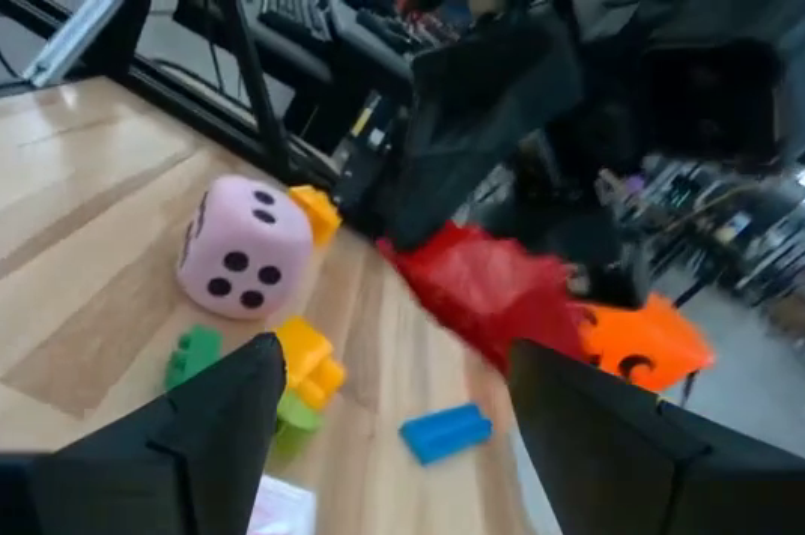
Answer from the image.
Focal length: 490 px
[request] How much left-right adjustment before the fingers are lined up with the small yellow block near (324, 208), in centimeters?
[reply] left by 3.9
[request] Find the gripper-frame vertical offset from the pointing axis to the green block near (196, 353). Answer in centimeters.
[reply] down by 8.7
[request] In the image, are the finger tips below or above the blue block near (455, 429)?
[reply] above
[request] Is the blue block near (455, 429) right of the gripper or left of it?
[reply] right
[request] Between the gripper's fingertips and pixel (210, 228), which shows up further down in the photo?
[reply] the gripper's fingertips
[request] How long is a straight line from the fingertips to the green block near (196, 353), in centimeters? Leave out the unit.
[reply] 20.1
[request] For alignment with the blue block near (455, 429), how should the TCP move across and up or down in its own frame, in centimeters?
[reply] right by 7.3; down by 20.0
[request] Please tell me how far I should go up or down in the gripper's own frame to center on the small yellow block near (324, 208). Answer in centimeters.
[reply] down by 6.7
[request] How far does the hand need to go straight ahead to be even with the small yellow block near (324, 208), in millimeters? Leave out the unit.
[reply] 429
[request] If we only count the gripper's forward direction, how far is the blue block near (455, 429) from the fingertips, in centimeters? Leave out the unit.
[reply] 22.8
